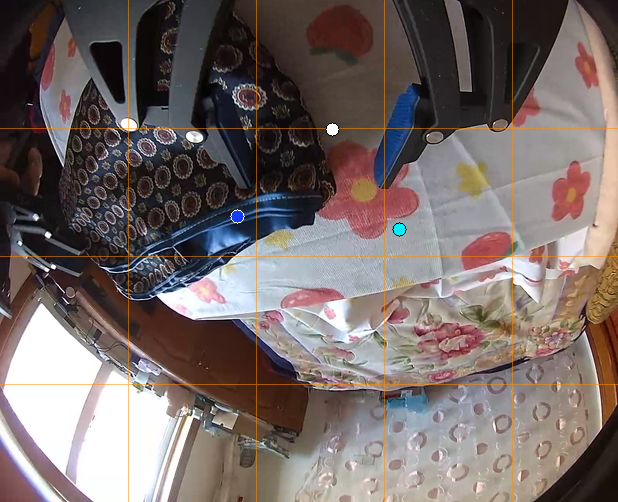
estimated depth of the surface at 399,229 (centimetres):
15.2
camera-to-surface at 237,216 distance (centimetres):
11.9
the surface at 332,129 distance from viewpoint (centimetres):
12.0
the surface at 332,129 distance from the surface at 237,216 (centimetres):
6.9
